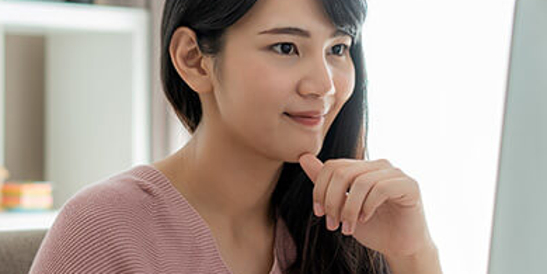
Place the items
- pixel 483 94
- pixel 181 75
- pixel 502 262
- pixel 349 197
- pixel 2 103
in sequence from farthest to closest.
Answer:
pixel 2 103
pixel 483 94
pixel 181 75
pixel 349 197
pixel 502 262

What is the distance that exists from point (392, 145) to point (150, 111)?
0.65m

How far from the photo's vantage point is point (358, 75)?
4.33 ft

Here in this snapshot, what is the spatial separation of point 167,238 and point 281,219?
18 centimetres

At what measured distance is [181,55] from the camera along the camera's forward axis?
126cm

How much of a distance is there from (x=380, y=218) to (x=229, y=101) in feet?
0.72

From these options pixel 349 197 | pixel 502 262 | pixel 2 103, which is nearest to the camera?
pixel 502 262

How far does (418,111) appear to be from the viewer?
2.57m

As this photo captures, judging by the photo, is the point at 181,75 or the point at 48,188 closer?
the point at 181,75

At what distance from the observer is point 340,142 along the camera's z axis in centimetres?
137

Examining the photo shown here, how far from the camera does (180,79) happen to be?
1331 millimetres

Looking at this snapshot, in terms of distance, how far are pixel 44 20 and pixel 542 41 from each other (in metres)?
2.12

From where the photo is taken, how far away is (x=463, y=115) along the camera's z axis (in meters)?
2.49

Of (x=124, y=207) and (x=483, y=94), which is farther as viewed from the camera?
(x=483, y=94)

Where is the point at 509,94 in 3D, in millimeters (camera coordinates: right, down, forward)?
(152, -27, 699)

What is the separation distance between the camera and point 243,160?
128 cm

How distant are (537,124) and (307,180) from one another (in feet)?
2.16

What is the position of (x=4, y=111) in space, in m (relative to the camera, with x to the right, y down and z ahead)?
(-0.74, -0.07, 3.08)

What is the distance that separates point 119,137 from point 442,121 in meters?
0.87

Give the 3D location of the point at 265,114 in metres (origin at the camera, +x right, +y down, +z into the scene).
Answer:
(-0.01, -0.02, 1.20)

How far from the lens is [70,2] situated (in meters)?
2.87

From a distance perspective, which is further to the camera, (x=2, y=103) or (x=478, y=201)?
(x=2, y=103)

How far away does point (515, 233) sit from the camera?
2.33 feet
